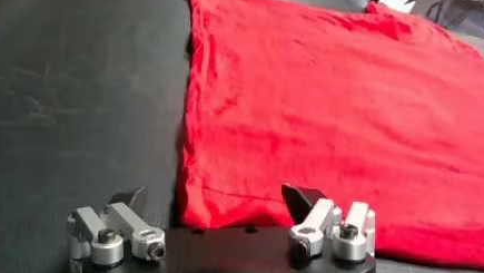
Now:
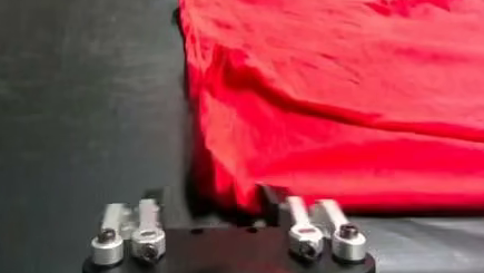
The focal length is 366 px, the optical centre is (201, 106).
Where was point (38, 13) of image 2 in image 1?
[76, 32]
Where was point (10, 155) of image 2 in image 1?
[46, 197]
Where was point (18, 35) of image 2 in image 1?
[55, 52]
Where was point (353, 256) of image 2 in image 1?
on the gripper
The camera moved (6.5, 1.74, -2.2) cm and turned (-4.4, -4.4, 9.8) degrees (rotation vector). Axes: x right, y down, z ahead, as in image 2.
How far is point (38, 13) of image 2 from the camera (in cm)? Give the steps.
Match in image 1: (76, 32)
Lens distortion: small
Without the rotation = (76, 32) rotated by (4.4, 4.4, -9.8) degrees = (92, 25)
Shift in x = 92 − 38 = 54 px
Pixels from centre = 92 − 201 = -109 px
Depth = (focal length × move right − pixels from centre × move ahead) / shift = (366 × 6.5 − (-109) × (-2.2)) / 54 = (2379 − 239.8) / 54 = 2139.2 / 54 = 39.6 cm
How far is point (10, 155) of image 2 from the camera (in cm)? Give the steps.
Match in image 1: (46, 197)
Lens distortion: small
Without the rotation = (46, 197) rotated by (4.4, 4.4, -9.8) degrees = (95, 187)
Shift in x = 95 − 10 = 85 px
Pixels from centre = 95 − 201 = -106 px
Depth = (focal length × move right − pixels from centre × move ahead) / shift = (366 × 6.5 − (-106) × (-2.2)) / 85 = (2379 − 233.2) / 85 = 2145.8 / 85 = 25.2 cm
